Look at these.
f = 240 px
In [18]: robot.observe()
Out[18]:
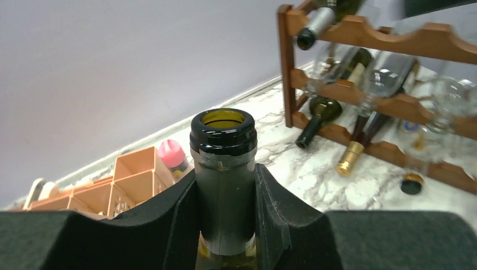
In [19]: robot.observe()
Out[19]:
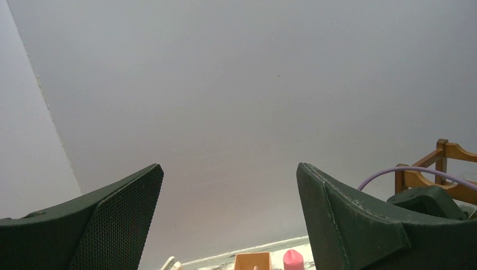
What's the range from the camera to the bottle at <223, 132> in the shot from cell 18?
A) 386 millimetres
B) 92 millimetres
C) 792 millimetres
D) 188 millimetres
B
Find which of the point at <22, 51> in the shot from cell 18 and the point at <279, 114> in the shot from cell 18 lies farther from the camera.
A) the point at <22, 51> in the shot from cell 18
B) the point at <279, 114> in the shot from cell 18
B
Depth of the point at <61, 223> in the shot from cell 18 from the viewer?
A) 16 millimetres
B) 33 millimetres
B
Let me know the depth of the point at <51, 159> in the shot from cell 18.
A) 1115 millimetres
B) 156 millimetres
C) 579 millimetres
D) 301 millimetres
C
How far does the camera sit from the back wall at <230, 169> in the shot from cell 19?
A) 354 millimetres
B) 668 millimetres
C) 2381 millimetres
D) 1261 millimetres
B
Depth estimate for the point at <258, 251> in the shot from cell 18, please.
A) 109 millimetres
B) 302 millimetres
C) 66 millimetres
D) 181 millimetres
A
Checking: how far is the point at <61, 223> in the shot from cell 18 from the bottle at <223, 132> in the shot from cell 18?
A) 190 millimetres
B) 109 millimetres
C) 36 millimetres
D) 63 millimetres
D
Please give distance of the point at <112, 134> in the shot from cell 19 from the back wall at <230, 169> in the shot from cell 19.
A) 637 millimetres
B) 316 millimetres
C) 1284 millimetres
B
